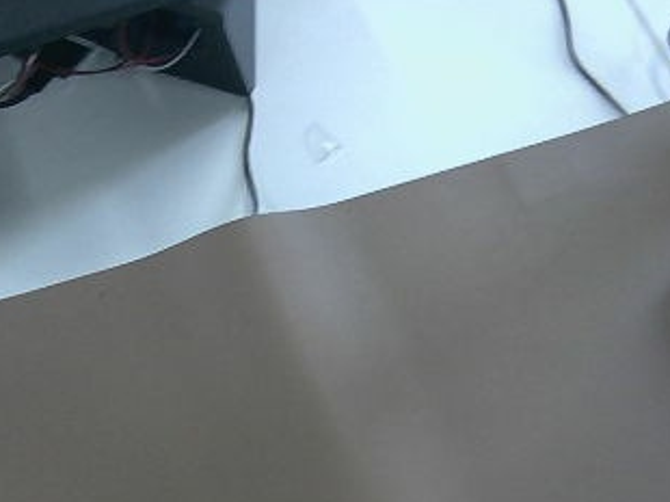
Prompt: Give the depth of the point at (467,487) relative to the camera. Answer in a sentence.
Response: The depth is 46.5 cm.

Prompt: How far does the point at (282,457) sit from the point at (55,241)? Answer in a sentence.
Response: I get 24.5 cm.

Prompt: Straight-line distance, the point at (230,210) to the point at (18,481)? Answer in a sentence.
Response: That's roughly 25.2 cm.

